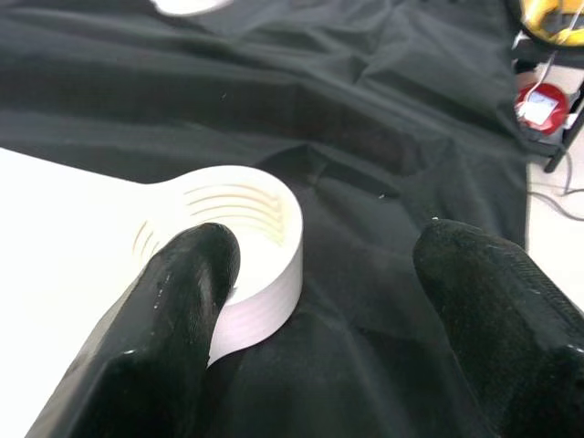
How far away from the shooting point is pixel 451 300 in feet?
0.271

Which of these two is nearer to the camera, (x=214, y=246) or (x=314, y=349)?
(x=214, y=246)

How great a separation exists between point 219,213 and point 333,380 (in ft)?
0.237

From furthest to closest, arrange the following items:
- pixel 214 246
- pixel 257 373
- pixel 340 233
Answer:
1. pixel 340 233
2. pixel 257 373
3. pixel 214 246

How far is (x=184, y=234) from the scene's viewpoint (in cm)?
8.8

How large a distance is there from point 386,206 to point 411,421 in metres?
0.099

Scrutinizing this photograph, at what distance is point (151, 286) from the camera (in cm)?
6.5

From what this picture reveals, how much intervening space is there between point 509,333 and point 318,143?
16.6 centimetres

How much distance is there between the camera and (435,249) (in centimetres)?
9.2

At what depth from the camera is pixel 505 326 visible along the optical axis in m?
0.064

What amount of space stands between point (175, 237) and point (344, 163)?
13.0 cm

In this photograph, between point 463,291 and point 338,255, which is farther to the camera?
point 338,255

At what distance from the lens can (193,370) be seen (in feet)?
0.221

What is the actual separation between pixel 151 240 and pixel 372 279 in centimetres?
8.3

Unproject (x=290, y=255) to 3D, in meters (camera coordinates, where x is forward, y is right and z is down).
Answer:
(0.114, -0.001, 0.011)

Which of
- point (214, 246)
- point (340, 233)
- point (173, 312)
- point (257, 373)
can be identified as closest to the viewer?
point (173, 312)

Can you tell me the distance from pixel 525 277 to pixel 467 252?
0.55 inches

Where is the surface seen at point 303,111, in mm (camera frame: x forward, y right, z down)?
(217, 5, -63)

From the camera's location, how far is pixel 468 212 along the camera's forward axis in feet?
0.568

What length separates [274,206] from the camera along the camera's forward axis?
0.131 metres

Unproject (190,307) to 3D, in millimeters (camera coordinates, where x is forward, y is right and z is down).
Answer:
(66, -19, 16)

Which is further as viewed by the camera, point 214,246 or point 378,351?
point 378,351

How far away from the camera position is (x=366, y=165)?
198mm
